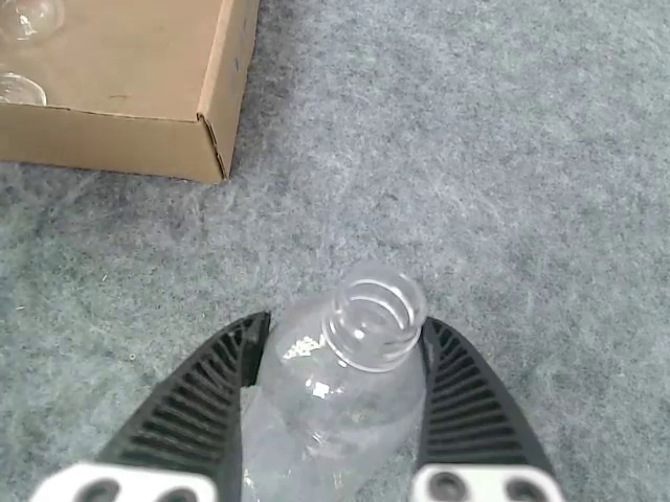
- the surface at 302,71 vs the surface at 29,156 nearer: The surface at 29,156
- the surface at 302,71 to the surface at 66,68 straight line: 11.3 centimeters
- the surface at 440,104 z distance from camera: 23.8 centimeters
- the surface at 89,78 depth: 22.9 centimeters
